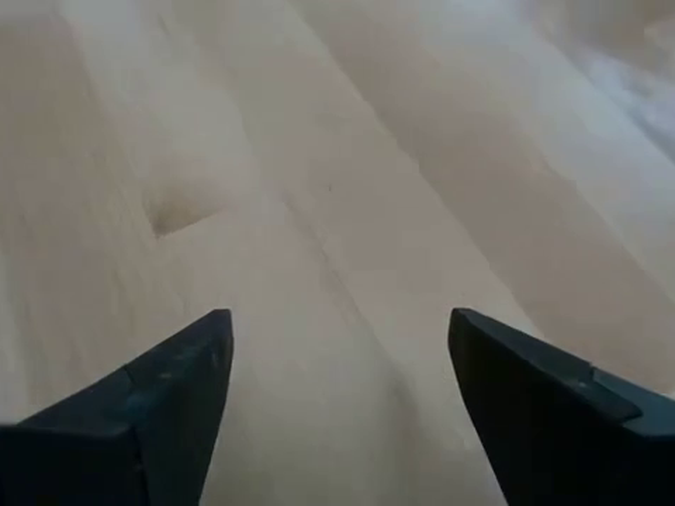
- the surface at (373,349) to the surface at (210,413) depth separation: 72 mm
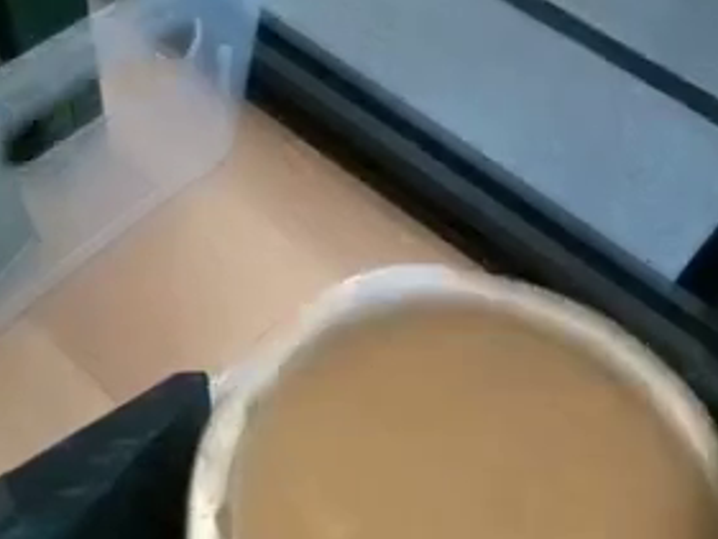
- the surface at (302,159) to the surface at (496,315) depth separation: 175 mm
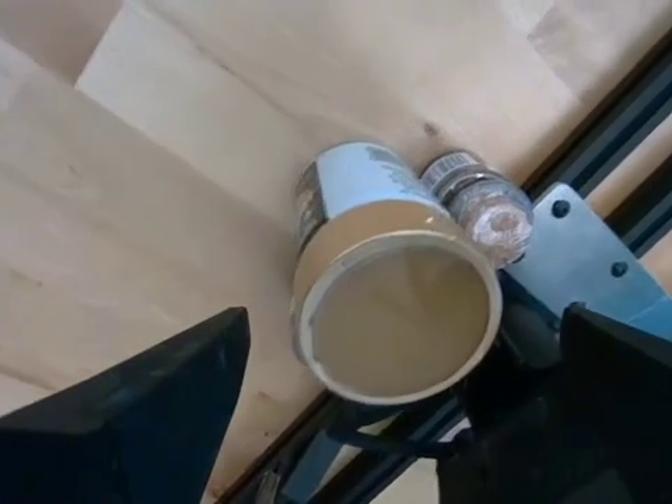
- the surface at (101,340) to the surface at (405,304) depth separation: 124 mm
